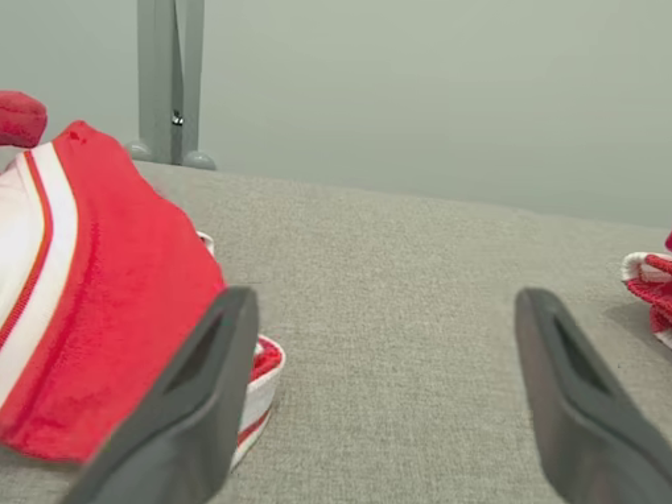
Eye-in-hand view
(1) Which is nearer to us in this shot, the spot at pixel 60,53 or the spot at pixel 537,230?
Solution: the spot at pixel 537,230
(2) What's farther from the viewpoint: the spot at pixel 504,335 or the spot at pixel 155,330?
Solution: the spot at pixel 504,335
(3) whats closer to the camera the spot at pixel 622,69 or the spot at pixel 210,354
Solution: the spot at pixel 210,354
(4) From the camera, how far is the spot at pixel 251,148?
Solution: 72.3 centimeters
